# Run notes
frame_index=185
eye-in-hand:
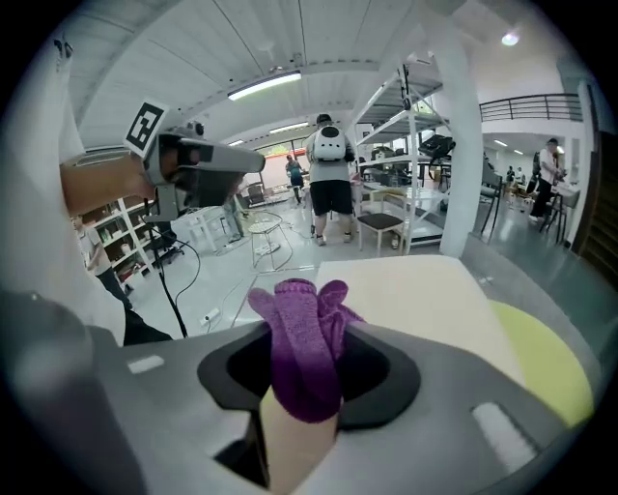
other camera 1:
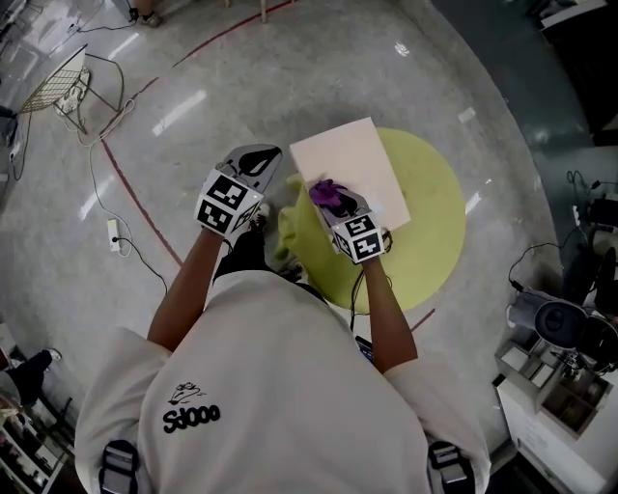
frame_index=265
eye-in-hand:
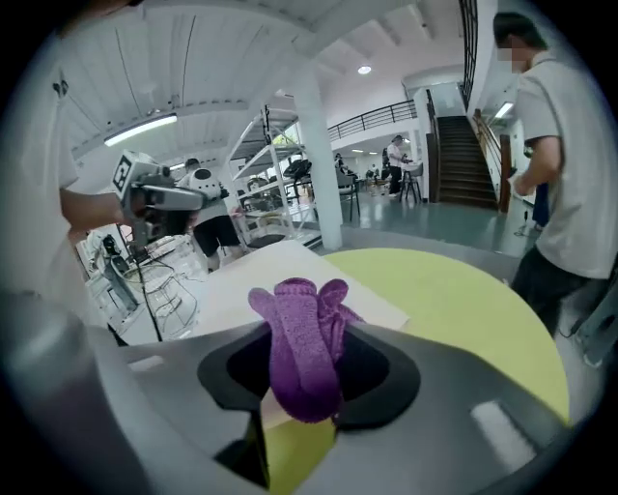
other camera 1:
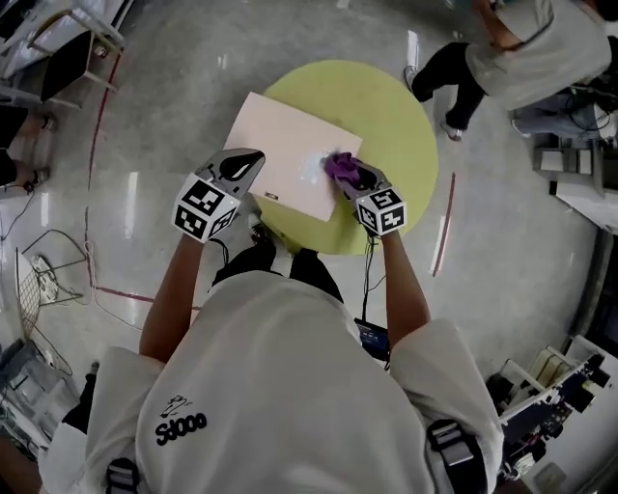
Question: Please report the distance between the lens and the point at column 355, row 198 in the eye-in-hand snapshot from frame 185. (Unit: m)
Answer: 2.01 meters or so.

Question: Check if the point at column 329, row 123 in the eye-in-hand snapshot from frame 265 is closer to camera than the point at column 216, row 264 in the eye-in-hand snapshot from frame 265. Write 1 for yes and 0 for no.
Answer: 0

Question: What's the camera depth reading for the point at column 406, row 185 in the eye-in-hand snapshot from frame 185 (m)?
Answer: Somewhere near 1.84 meters.

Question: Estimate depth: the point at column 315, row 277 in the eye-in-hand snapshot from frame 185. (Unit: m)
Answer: It's 1.47 meters away.

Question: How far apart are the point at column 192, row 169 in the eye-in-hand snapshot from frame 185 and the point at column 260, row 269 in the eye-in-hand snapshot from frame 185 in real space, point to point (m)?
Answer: roughly 1.71 meters

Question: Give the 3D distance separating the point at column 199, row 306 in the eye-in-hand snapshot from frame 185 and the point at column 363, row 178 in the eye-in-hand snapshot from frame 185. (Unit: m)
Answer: It comes to 3.45 meters.

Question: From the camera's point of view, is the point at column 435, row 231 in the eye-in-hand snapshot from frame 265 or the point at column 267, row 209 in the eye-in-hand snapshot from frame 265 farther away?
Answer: The point at column 267, row 209 in the eye-in-hand snapshot from frame 265 is the farther one.

